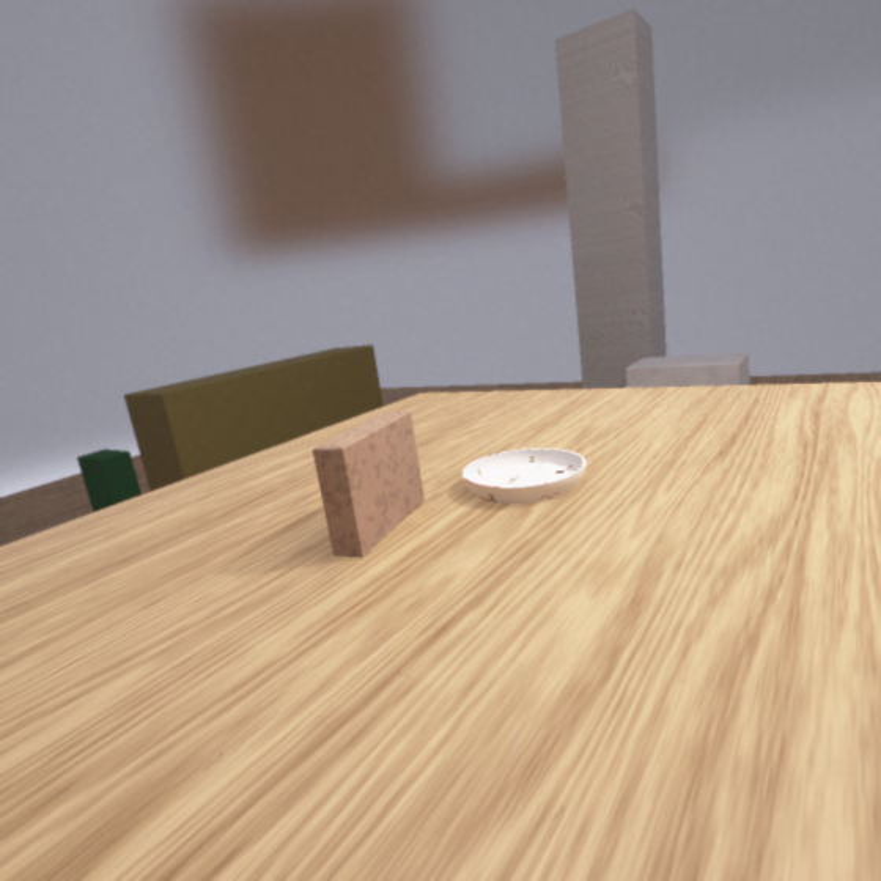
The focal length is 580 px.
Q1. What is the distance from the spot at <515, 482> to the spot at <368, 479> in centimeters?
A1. roughly 8.6 centimeters

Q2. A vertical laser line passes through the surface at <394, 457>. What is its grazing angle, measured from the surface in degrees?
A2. roughly 0°

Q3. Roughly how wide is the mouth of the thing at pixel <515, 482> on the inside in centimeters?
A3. roughly 6.0 centimeters

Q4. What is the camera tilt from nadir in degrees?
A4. roughly 76°

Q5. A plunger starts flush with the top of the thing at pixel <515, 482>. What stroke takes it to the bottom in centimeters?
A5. roughly 0.7 centimeters

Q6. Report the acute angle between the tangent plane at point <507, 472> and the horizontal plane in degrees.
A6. roughly 2°

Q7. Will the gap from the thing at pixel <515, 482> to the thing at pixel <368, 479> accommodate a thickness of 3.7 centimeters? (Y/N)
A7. N

